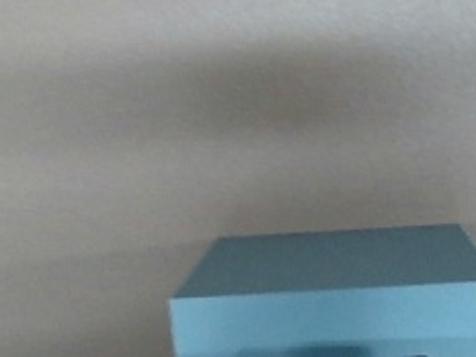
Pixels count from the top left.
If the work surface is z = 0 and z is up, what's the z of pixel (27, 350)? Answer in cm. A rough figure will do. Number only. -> 0
